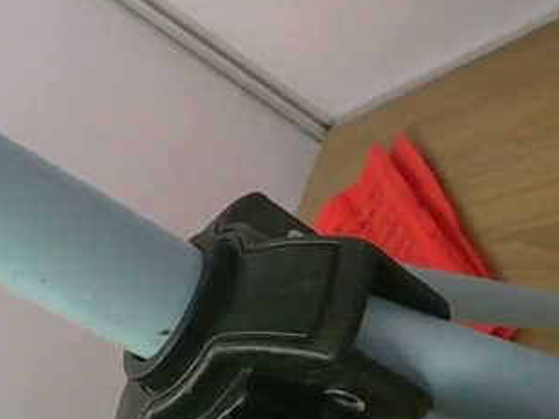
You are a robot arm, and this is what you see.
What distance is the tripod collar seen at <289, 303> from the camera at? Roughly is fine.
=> 4 in
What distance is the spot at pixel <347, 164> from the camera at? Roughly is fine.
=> 31 in
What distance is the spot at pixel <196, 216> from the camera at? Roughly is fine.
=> 33 in
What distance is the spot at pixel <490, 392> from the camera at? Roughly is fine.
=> 4 in
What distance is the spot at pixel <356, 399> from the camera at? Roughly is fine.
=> 4 in
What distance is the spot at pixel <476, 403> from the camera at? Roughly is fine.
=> 4 in
